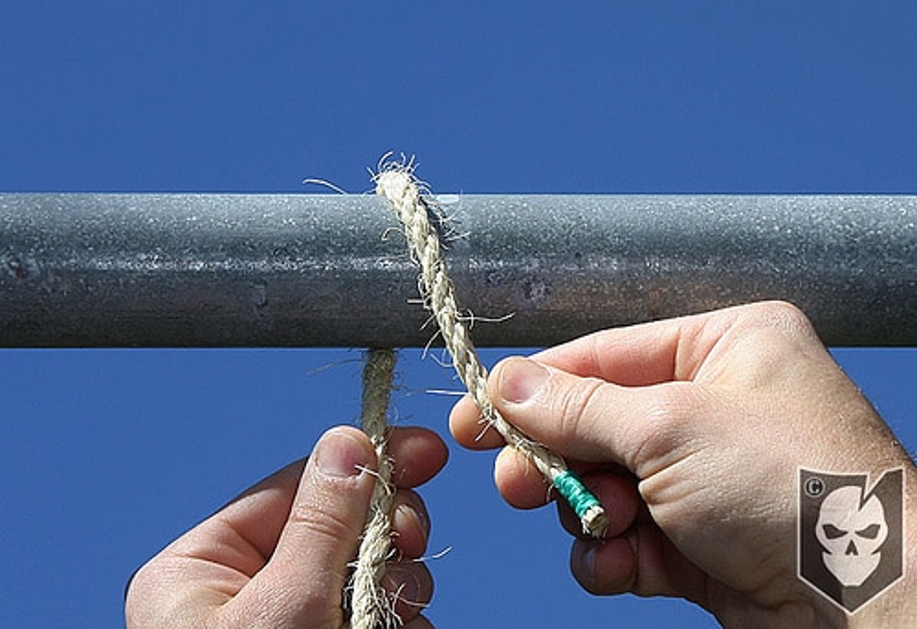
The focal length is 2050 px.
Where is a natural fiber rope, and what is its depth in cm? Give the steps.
Position in the image: (463, 345)
Endpoints: (382, 165), (595, 536)
Span in pixels = sqrt((595 - 382)^2 + (536 - 165)^2) = 428 px
Physical span: about 14.5 cm
Distance = focal length * physical span / span in pixels = 2050 * 14.5 / 428 = 69.5 cm
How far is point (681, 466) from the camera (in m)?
0.692
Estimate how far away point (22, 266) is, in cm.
66.6
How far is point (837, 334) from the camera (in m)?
0.712
